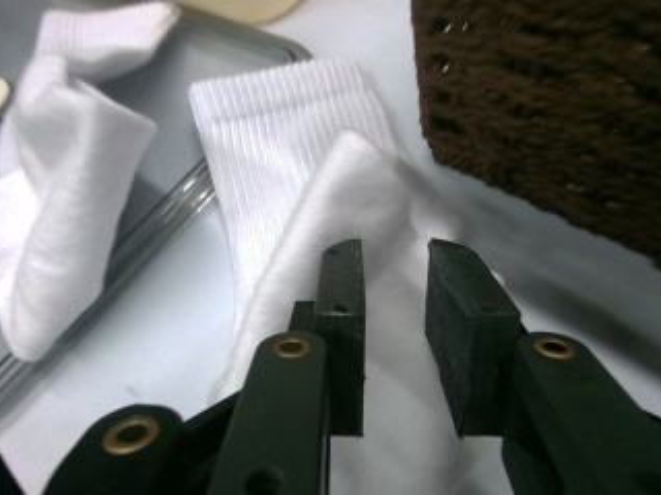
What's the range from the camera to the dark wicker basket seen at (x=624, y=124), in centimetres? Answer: ~10.1 centimetres
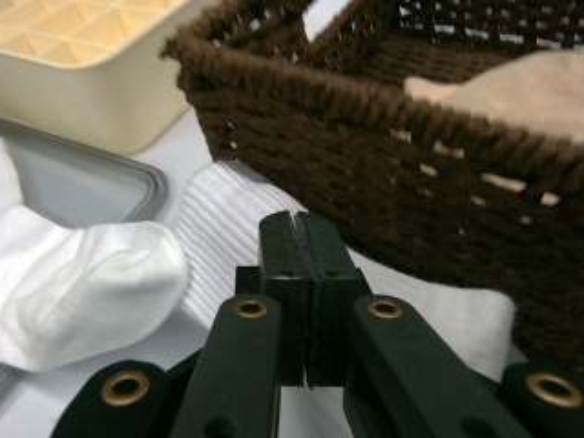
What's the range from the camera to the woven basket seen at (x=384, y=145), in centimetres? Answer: ~12.0 centimetres
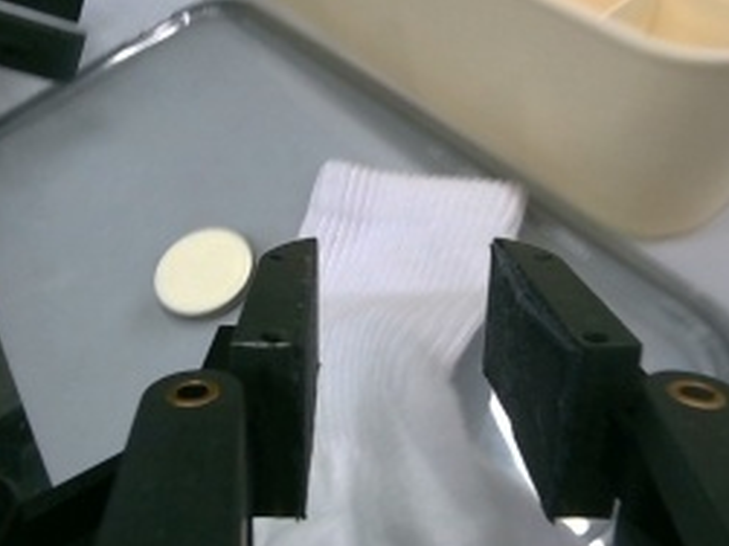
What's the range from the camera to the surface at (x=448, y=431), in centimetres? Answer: ~16.7 centimetres
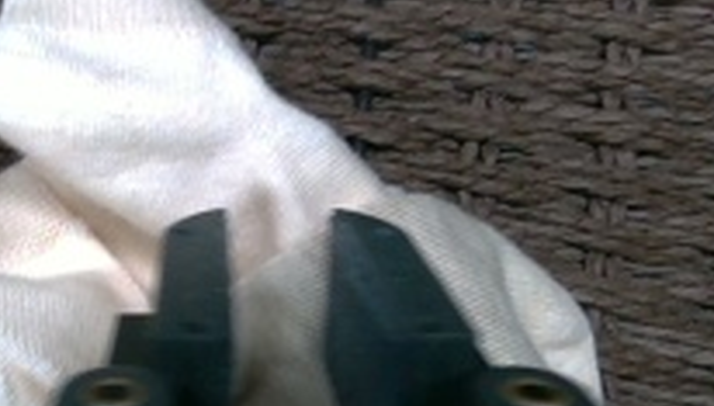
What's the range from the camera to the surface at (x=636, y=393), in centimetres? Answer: ~14.8 centimetres
